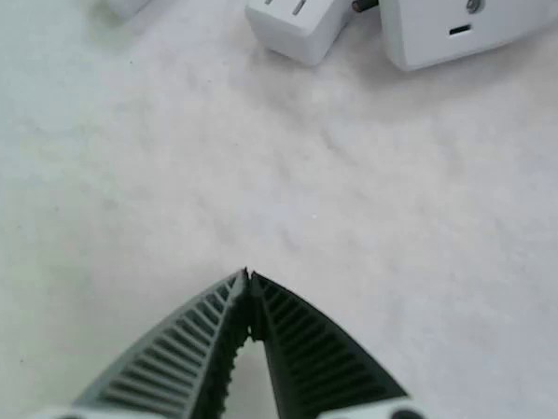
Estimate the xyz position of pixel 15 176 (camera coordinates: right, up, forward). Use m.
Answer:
(-0.117, 0.015, 0.186)

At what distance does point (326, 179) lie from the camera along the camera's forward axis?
14.3 centimetres

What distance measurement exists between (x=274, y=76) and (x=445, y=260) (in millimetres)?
88

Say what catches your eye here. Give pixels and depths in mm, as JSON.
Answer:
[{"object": "bigger three-hole socket", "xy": [460, 13], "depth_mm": 123}, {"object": "two-slot socket", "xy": [296, 12], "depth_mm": 137}]

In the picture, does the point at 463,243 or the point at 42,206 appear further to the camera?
the point at 42,206

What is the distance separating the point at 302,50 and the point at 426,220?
0.228ft

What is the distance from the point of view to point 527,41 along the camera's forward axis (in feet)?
0.431

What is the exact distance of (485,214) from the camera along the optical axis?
0.126 m

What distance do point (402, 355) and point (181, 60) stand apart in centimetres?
13.7

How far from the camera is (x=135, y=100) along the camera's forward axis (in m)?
0.175

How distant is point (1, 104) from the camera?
0.654ft

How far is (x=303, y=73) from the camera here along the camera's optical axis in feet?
0.503

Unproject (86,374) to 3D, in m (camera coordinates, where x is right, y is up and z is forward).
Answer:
(-0.071, -0.061, 0.155)

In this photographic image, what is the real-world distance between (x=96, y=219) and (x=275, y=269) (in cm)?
7.8

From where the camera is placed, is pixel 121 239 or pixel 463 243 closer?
pixel 463 243

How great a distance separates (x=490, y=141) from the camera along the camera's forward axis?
0.423 feet

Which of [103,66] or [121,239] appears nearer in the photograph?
[121,239]

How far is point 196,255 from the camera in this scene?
152mm
